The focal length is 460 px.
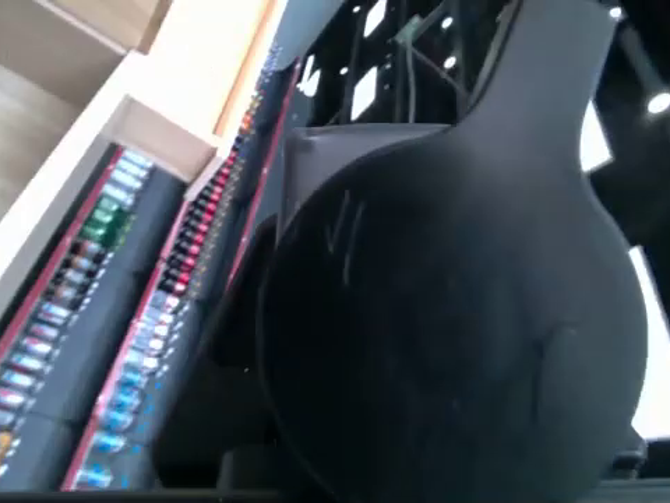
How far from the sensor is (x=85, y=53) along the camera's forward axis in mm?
655

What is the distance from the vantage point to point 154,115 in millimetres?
749

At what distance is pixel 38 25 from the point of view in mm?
625

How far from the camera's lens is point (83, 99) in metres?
0.710
